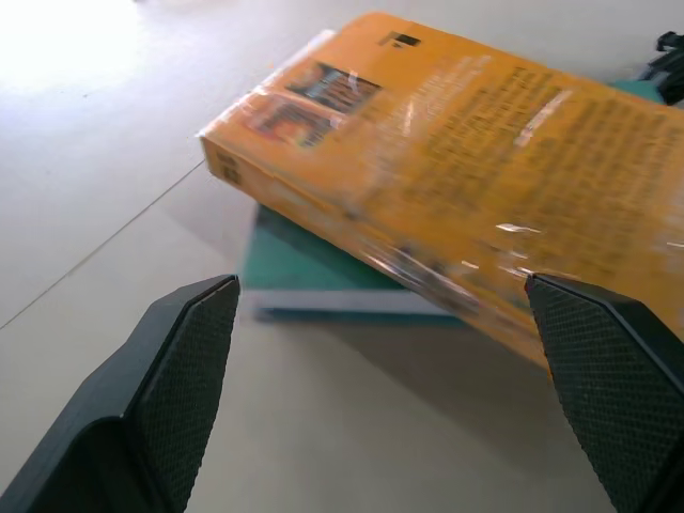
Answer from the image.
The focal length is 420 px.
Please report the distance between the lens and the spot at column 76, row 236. approx. 251 mm
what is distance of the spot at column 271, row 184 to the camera approx. 198 mm
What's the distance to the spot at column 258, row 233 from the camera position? approx. 226 mm
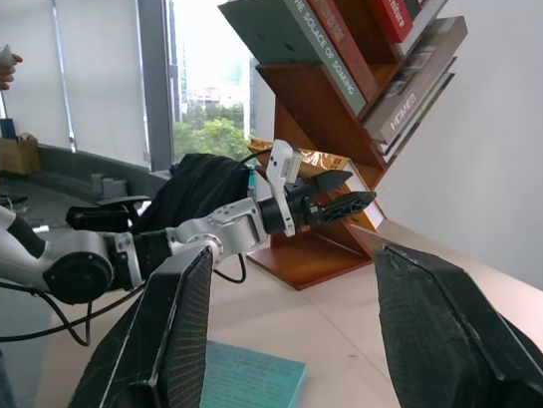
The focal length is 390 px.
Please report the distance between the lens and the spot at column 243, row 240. approx. 462 mm
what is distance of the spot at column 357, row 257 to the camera approx. 739 mm
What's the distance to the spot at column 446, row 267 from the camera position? approx. 78 mm
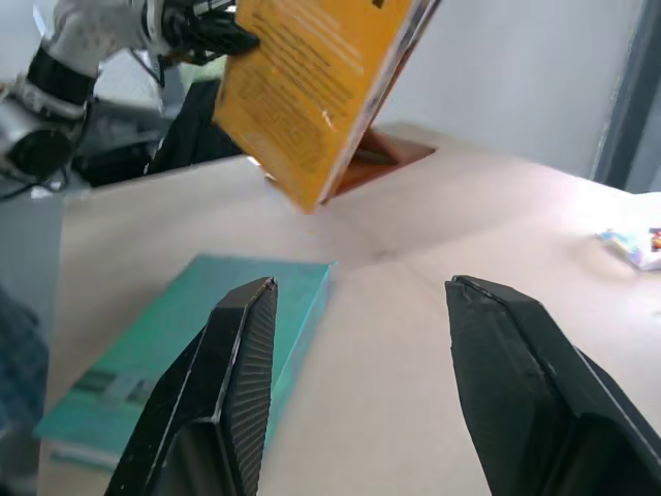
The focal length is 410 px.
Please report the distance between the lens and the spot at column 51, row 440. approx. 285 mm
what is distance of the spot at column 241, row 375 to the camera approx. 68 mm
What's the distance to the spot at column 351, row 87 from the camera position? approx. 339 mm
